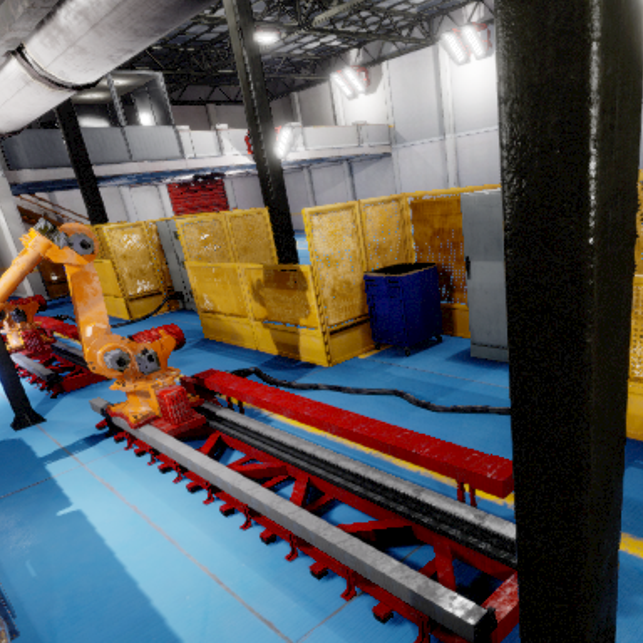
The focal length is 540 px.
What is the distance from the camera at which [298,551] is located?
3.87 meters

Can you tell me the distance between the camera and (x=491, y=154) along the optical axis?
25.6 m

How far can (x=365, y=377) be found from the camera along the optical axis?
7.40m

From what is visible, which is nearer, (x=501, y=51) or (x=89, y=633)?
(x=501, y=51)

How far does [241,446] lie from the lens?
554 centimetres

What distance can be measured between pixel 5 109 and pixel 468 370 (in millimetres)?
5299

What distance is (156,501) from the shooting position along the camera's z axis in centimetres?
505

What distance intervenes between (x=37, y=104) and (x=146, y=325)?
957cm

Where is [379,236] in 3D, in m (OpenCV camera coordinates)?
(0.96, -1.24, 8.56)

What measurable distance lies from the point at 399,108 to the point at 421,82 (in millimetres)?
1834

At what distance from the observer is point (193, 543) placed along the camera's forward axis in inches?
168

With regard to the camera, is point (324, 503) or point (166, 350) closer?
point (324, 503)

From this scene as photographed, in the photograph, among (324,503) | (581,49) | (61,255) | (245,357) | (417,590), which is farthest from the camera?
(245,357)

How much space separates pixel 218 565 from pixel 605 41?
3988 millimetres

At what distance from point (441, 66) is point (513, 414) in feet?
93.6

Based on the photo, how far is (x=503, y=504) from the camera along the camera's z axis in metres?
3.91

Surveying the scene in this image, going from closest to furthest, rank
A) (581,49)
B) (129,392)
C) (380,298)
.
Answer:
(581,49)
(129,392)
(380,298)

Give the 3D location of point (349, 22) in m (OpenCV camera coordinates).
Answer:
(1.56, -13.18, 26.76)

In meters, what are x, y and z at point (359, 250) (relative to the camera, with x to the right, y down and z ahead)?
(0.63, -1.00, 8.33)

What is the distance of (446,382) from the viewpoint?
22.0 feet

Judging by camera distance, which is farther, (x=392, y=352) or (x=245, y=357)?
(x=245, y=357)

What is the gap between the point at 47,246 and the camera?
560 centimetres

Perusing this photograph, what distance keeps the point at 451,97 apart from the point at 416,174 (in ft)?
13.8
